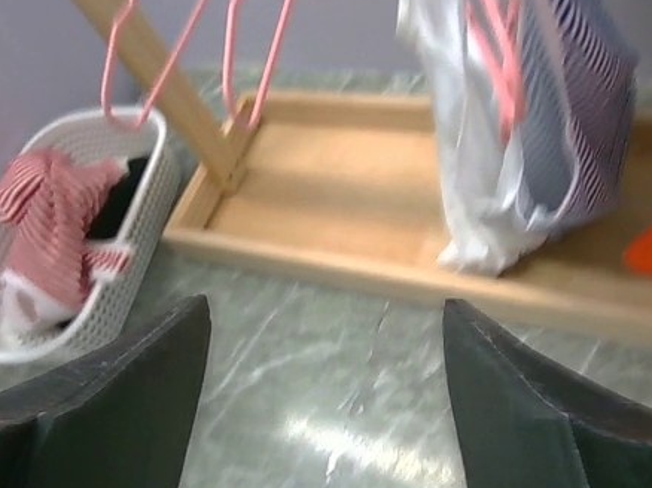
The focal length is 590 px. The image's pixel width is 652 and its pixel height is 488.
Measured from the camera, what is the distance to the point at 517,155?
333mm

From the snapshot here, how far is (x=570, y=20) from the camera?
291 millimetres

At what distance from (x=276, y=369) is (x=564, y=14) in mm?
443

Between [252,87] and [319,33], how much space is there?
138 millimetres

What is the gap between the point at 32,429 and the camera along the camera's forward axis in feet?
0.231

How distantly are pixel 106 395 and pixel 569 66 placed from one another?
1.001ft

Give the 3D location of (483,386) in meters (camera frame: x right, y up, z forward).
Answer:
(0.029, -0.026, 0.107)

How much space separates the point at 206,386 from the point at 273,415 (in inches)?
3.49

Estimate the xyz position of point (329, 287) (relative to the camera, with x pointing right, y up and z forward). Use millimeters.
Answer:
(4, -48, 642)

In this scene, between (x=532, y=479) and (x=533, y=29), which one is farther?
(x=533, y=29)

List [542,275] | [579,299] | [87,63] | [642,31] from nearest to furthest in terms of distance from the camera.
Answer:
[579,299]
[542,275]
[642,31]
[87,63]

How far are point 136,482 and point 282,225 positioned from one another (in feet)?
1.994

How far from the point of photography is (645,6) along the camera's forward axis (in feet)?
1.931

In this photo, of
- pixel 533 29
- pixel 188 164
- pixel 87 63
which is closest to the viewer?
pixel 533 29

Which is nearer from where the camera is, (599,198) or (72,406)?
(72,406)

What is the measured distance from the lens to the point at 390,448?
0.532 m

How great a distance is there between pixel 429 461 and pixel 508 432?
46.0 cm

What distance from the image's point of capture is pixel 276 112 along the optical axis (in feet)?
2.563

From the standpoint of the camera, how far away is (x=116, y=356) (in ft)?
0.338

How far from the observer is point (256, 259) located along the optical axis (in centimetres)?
65.2

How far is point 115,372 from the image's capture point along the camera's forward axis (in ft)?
0.313

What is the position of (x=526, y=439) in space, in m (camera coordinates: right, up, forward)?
(0.028, -0.028, 0.081)

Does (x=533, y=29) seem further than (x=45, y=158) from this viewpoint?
No
